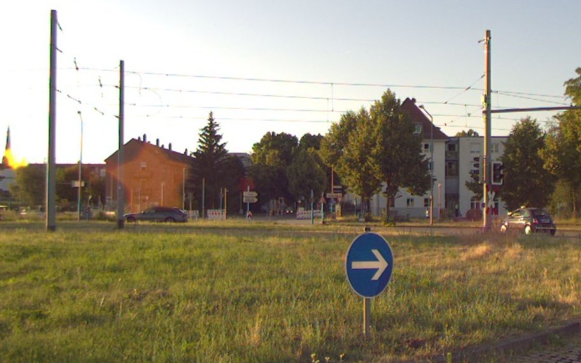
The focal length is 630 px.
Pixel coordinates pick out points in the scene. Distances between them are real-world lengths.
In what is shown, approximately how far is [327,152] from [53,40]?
150 feet

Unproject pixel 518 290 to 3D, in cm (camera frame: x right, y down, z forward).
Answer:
(308, 141, 820)

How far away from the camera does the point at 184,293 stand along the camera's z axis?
7624 mm

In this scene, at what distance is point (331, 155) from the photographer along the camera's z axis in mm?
70148

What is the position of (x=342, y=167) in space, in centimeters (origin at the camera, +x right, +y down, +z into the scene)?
(592, -148, 6961)

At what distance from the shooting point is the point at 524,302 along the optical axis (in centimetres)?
744

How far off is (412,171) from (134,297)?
51.1 meters

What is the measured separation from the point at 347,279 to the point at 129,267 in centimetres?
517

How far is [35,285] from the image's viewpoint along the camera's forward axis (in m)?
8.32

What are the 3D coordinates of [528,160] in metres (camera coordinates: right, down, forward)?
(23.53, -2.01, 60.17)

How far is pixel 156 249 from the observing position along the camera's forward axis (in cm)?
1183

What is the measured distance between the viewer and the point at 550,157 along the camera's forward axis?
47.1 meters

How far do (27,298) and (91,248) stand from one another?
5492 mm

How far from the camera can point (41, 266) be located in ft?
33.4

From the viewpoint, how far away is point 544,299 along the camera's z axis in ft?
25.2

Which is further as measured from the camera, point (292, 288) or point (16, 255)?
point (16, 255)

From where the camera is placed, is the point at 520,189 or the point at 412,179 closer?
the point at 412,179

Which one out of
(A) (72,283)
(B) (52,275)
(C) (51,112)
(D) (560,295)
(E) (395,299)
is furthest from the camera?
(C) (51,112)

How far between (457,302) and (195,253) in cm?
569

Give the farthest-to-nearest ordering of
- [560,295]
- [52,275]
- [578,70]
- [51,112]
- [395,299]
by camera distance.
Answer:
[578,70] → [51,112] → [52,275] → [560,295] → [395,299]

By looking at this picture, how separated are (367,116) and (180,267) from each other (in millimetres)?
50546

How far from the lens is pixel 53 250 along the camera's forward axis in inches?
491
